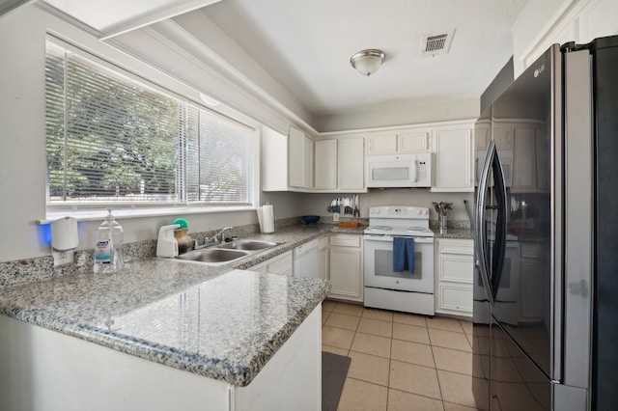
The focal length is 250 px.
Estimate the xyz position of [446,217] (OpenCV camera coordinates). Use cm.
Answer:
(177, 16, 321)

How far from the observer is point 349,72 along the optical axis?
2514mm

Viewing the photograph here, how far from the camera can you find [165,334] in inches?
24.1

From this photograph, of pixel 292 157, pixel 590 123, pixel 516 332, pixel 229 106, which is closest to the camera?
pixel 590 123

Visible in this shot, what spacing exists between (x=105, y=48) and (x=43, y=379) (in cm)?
149

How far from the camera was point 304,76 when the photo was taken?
8.54ft

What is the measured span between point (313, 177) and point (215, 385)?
10.5 feet

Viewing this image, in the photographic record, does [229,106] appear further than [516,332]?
Yes

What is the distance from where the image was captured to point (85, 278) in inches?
43.3

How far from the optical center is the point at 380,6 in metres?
1.63

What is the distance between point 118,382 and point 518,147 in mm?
1526

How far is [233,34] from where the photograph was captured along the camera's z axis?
191cm

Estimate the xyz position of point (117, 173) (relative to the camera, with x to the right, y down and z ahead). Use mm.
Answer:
(-1138, -192, 1484)

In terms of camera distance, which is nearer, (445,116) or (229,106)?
(229,106)

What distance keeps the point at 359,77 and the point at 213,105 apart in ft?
4.95

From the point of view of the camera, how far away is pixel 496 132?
1.17m

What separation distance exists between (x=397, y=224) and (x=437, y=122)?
1.37 metres

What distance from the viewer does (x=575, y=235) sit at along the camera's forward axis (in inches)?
30.7

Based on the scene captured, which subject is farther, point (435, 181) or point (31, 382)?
point (435, 181)

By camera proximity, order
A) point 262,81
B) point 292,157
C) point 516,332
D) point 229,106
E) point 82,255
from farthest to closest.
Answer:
point 292,157 > point 262,81 > point 229,106 > point 82,255 > point 516,332

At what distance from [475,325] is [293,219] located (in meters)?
2.50

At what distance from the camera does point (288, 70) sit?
247cm

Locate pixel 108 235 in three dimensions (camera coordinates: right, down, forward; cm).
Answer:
(-100, 15, 125)
